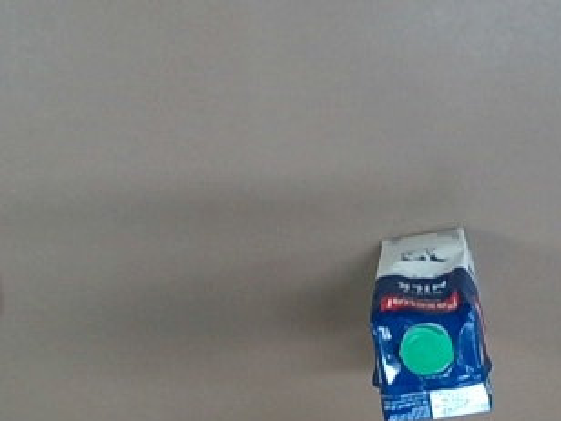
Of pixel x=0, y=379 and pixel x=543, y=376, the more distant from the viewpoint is pixel x=0, y=379.
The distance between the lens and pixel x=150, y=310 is 27.1 inches.
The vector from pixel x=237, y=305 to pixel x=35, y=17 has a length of 12.2 inches.
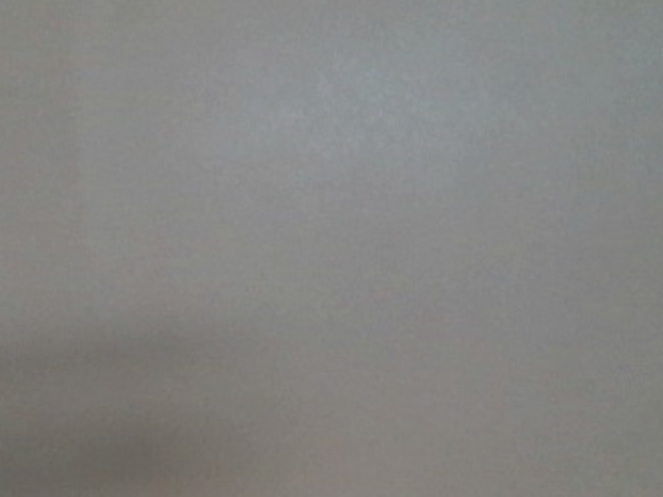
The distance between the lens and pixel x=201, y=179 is 24.7 inches.
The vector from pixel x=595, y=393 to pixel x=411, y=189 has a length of 9.3 inches.
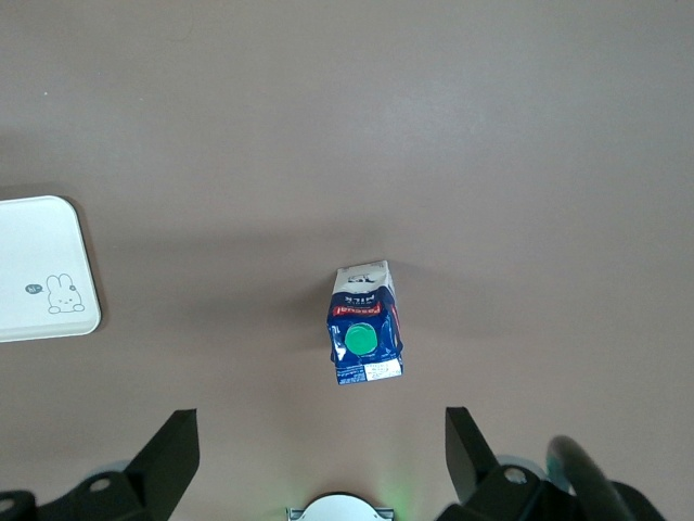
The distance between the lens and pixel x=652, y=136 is 22.3 inches.
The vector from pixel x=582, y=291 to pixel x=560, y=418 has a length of 8.4 inches.
